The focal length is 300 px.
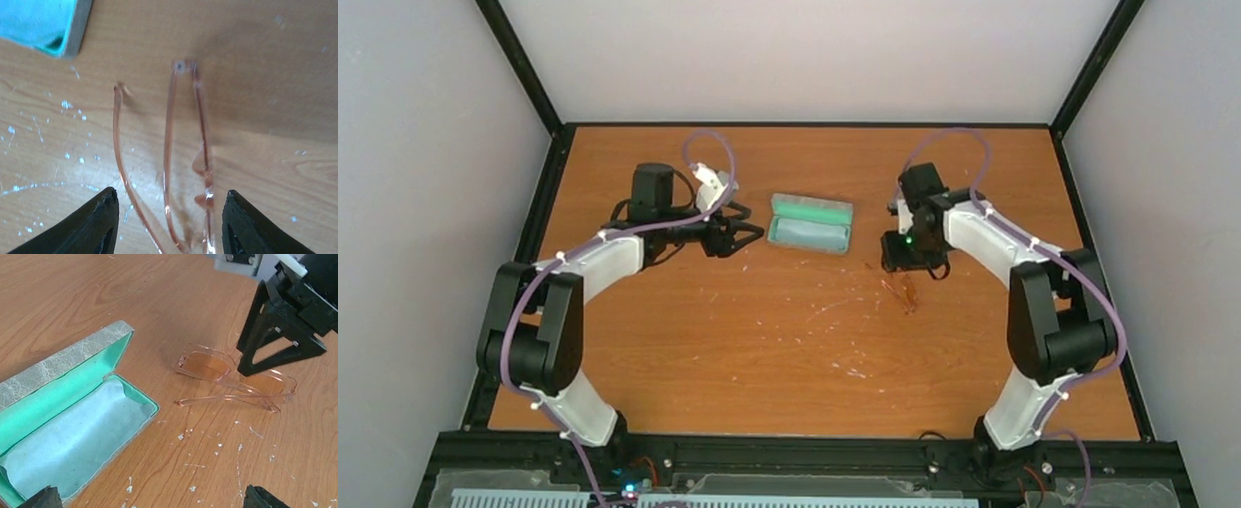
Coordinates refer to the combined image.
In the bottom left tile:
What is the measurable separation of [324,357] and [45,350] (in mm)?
451

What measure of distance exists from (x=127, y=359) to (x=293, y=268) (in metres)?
0.197

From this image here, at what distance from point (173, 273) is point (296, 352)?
349 mm

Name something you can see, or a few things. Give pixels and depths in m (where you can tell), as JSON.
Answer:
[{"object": "open glasses case", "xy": [58, 426]}, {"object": "sunglasses", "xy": [206, 366], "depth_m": 0.409}]

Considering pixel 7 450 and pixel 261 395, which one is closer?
pixel 7 450

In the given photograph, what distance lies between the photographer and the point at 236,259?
273mm

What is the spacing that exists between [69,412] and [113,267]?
1.114ft

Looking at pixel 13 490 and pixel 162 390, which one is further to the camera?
pixel 162 390

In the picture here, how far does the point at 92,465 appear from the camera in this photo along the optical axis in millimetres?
240

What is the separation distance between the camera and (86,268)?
0.484 meters

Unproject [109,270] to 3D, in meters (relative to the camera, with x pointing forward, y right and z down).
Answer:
(0.504, -0.099, -0.183)

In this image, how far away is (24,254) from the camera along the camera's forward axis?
1.491ft

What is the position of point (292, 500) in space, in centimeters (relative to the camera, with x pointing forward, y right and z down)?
(30.3, 12.3, 11.9)

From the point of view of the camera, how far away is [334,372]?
51.0 cm

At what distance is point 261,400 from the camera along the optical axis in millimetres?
397

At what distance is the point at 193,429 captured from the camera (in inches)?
12.76

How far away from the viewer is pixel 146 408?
30.4 cm

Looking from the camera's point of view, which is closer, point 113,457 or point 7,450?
point 7,450
